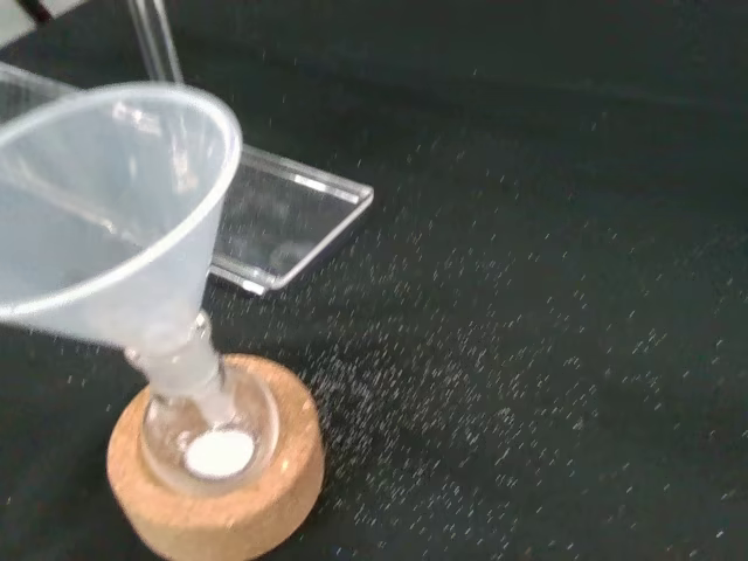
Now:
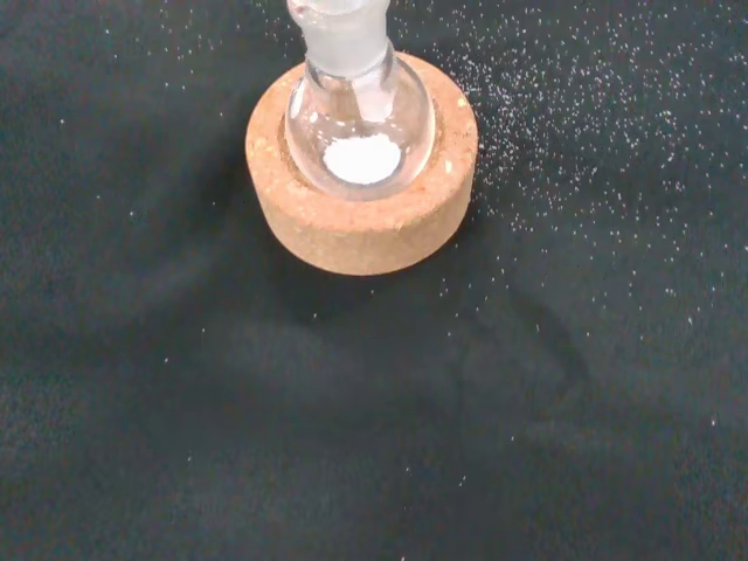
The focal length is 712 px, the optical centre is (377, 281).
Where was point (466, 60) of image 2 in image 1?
[334, 361]
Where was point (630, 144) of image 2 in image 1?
[469, 441]
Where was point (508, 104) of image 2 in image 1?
[368, 399]
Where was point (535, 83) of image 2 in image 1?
[393, 381]
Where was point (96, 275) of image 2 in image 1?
out of view
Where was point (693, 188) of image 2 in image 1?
[524, 483]
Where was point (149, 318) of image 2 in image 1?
out of view
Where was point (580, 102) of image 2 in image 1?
[430, 399]
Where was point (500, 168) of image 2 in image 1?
[353, 460]
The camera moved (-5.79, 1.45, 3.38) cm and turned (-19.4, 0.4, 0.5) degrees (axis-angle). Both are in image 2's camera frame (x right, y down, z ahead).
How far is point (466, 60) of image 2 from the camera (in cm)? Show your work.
Same point in image 1: (334, 361)
Lens distortion: small
With the camera's turn undone = (334, 361) rotated by (19.4, -0.4, -0.5) degrees = (328, 117)
Parallax in x = 328 − 466 = -138 px
Pixels from centre = 328 − 377 = -49 px
Depth = (focal length × move right − pixels from centre × move ahead) / parallax = (712 × (-5.79) − (-49) × 3.38) / (-138) = (-4122.48 − (-165.62)) / (-138) = -3956.86 / (-138) = 28.7 cm
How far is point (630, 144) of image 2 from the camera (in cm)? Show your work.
Same point in image 1: (469, 441)
Lens distortion: small
With the camera's turn undone = (469, 441) rotated by (19.4, -0.4, -0.5) degrees = (463, 196)
Parallax in x = 463 − 630 = -167 px
Pixels from centre = 463 − 377 = 86 px
Depth = (focal length × move right − pixels from centre × move ahead) / parallax = (712 × (-5.79) − 86 × 3.38) / (-167) = (-4122.48 − 290.68) / (-167) = -4413.16 / (-167) = 26.4 cm
